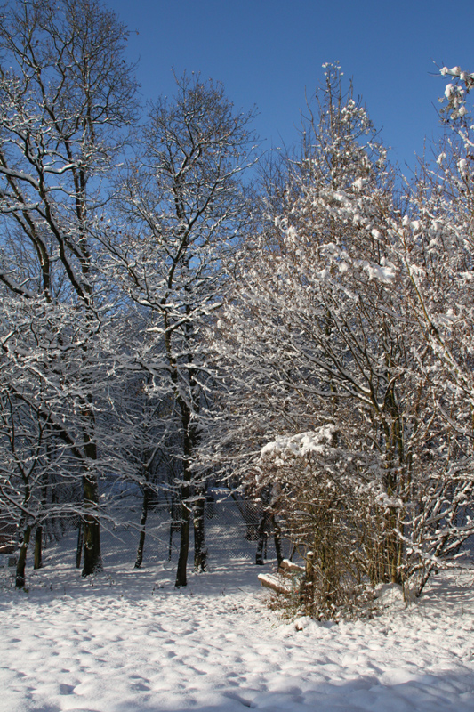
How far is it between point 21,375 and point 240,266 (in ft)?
16.0

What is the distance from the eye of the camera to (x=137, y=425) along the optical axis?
10844 mm

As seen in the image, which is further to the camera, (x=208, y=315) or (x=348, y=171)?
(x=208, y=315)

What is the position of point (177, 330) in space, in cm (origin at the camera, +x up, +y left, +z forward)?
(60, 140, 1052)

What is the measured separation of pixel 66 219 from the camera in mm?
10844

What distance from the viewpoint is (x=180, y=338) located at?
34.4 feet

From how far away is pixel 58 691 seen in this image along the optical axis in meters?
2.89

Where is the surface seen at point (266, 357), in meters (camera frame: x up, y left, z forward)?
(-0.02, -0.48, 7.29)

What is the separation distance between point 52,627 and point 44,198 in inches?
318

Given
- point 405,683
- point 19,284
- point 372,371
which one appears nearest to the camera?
point 405,683

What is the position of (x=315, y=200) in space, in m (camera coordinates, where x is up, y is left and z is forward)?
(2.16, -1.09, 6.22)

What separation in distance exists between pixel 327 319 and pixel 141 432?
795cm

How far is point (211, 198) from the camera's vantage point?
10.4m

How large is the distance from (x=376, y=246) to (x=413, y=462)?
9.55 feet

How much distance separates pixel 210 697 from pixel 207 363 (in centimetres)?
723

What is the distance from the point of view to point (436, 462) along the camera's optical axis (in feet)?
18.4

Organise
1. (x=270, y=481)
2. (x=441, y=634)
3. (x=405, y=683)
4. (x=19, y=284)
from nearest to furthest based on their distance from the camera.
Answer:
(x=405, y=683)
(x=441, y=634)
(x=270, y=481)
(x=19, y=284)

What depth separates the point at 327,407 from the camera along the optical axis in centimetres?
687

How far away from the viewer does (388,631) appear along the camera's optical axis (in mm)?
4707

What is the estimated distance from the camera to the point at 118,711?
256 centimetres

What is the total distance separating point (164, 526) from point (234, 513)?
9.12ft

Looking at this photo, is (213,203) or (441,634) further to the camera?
(213,203)

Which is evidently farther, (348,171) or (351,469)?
(348,171)
